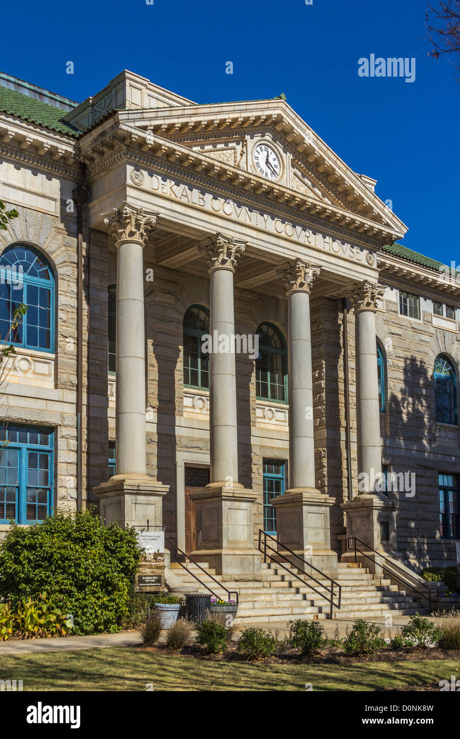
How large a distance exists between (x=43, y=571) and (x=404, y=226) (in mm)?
18811

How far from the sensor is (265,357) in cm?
2973

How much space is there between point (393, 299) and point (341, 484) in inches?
335

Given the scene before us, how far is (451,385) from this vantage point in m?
36.2

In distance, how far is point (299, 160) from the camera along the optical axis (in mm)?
27031

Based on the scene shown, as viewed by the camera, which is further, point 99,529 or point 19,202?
point 19,202

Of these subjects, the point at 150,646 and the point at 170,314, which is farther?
the point at 170,314

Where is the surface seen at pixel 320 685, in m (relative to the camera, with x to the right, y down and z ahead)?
(1.13, 3.94, 10.44)

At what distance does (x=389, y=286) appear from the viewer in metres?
33.5

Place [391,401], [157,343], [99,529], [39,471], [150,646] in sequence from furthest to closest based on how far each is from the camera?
[391,401] → [157,343] → [39,471] → [99,529] → [150,646]

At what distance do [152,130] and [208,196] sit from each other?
2688mm

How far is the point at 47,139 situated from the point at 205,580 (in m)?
12.3

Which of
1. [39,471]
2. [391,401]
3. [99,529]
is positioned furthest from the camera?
[391,401]

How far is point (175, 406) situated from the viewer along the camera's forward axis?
2580 centimetres

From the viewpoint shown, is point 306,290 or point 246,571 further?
point 306,290

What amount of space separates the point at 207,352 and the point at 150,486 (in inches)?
286

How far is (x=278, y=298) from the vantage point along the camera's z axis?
1183 inches

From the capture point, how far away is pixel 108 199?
22719 millimetres

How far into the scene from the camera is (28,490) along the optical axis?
2131 cm

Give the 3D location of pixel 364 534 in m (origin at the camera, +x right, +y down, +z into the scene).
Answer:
(4.40, 5.39, 27.27)

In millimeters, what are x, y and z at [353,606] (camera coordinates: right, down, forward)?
(3307, 6336, 22344)

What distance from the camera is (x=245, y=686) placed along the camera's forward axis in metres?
10.3

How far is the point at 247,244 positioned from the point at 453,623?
1388 cm
